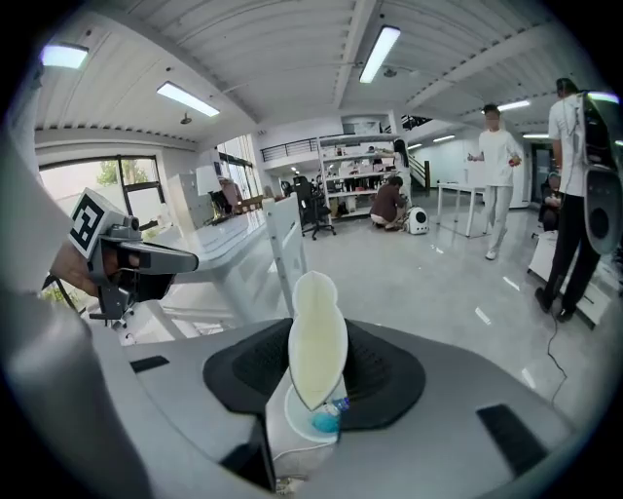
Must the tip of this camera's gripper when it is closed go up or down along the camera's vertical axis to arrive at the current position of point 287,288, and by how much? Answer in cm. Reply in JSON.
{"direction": "down", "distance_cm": 7.8}

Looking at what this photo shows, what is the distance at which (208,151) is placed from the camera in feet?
11.466

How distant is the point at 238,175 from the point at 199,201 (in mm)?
2332

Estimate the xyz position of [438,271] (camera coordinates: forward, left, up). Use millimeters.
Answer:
(1185, -1216, -237)

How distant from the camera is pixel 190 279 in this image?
269mm

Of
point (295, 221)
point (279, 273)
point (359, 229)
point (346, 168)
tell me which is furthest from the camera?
point (346, 168)

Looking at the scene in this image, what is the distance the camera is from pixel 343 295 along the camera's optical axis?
1195mm

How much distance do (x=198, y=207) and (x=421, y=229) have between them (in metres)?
4.388

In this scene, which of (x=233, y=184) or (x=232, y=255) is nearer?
(x=232, y=255)

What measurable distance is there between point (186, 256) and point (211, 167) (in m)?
0.947

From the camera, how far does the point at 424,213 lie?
1915 millimetres

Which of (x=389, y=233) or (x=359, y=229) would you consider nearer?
(x=389, y=233)

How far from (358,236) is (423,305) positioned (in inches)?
63.91

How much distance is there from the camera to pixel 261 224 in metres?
0.476

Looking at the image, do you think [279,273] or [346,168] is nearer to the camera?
[279,273]

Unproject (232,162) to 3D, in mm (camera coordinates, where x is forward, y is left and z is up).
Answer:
(4300, 2894, 2970)

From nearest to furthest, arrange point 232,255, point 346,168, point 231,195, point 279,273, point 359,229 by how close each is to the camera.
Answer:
point 232,255, point 279,273, point 359,229, point 346,168, point 231,195

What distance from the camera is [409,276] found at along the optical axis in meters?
1.234

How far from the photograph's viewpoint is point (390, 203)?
210.3 centimetres

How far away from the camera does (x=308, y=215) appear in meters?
2.487

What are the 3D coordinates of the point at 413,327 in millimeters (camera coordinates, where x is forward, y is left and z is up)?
(768, -629, -517)

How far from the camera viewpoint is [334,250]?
6.687ft

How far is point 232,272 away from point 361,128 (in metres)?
3.697

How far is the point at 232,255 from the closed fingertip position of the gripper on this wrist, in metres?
0.255

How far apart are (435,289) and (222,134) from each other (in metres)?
5.039

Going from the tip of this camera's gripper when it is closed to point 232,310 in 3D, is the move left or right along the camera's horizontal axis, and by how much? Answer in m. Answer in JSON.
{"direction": "left", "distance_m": 0.210}

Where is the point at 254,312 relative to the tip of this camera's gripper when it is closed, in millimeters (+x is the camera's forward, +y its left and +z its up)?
(278, 167, -134)
